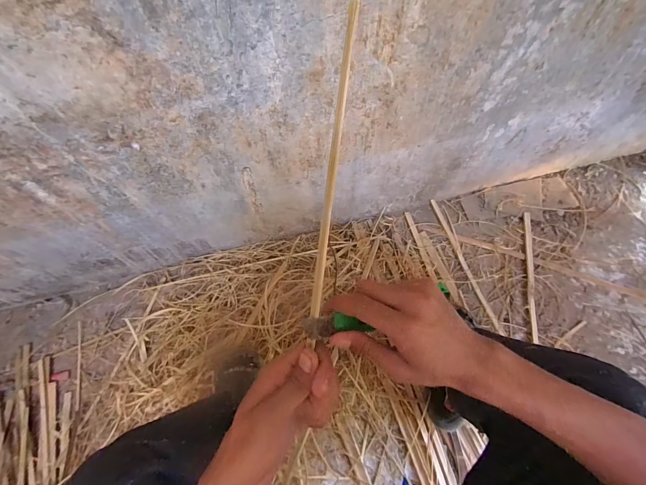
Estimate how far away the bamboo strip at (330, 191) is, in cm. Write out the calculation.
Opposite edges: (355, 0), (311, 341)
True span ≈ 30.8 cm
Apparent span = √((355 − 311)² + (341 − 0)²) = 344 px
Focal length ≈ 310 px
Depth = focal length × true span ÷ apparent span = 310 × 30.8 ÷ 344 = 27.8 cm
